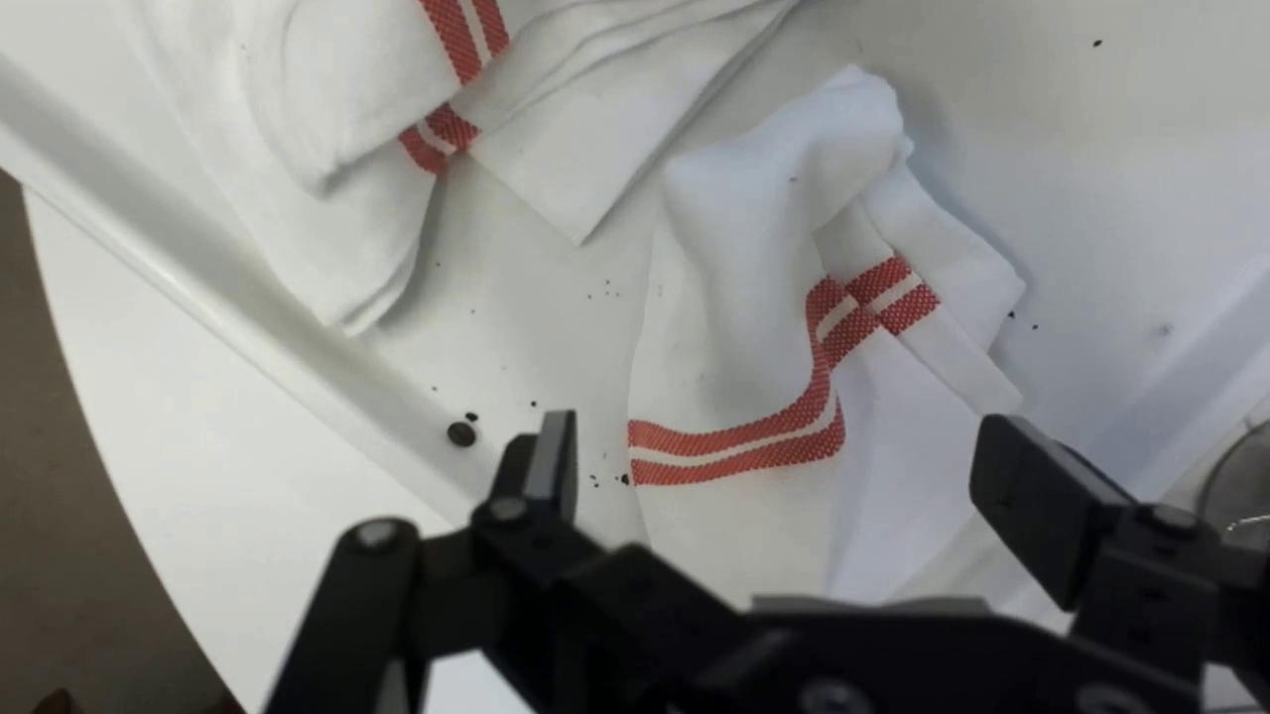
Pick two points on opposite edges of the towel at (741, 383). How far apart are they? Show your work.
Actual size ~ 11.4 cm
Opposite edges: (628, 430), (942, 302)
Apparent size = sqrt((942 - 628)**2 + (430 - 302)**2) = 339 px
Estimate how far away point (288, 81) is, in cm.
20.6
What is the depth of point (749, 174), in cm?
19.2
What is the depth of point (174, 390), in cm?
27.7
